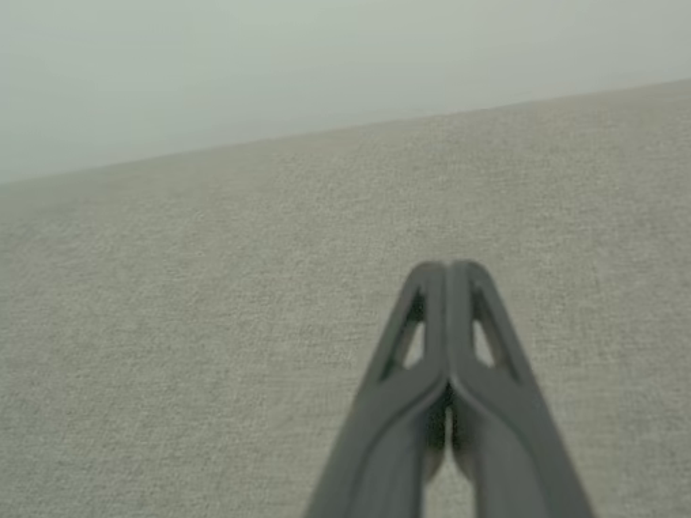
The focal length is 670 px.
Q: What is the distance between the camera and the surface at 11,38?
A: around 740 millimeters
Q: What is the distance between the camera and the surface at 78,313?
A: around 393 millimeters
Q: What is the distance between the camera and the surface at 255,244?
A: around 403 millimeters
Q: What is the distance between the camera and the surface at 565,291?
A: around 292 millimeters
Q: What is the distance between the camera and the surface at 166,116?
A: around 751 millimeters
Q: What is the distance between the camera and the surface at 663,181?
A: around 339 millimeters
